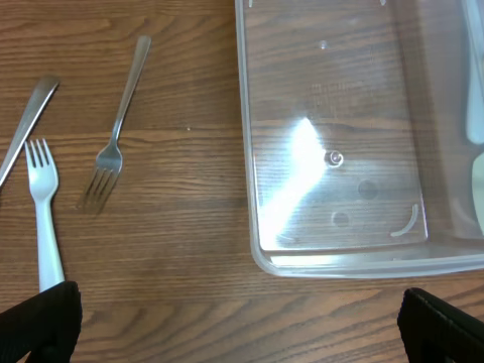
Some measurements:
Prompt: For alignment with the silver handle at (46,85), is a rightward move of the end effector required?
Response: No

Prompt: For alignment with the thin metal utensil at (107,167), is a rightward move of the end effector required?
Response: No

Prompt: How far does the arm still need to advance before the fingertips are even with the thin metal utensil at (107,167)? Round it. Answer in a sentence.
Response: Along the tool axis, the thin metal utensil at (107,167) sits beyond the tool tip by 0.20 m.

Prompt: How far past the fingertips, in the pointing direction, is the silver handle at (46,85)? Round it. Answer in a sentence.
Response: The forward offset of the silver handle at (46,85) from the gripper's fingertips along the approach axis is 0.25 m.

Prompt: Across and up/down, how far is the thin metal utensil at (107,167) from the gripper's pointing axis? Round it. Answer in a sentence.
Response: The in-plane displacement from the gripper axis to the thin metal utensil at (107,167) amounts to 0.12 m left and 0.05 m down.

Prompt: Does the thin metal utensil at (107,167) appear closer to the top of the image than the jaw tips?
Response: Yes.

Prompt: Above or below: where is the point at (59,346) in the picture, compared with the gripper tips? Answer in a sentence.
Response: In the picture, the point at (59,346) is below the gripper tips.

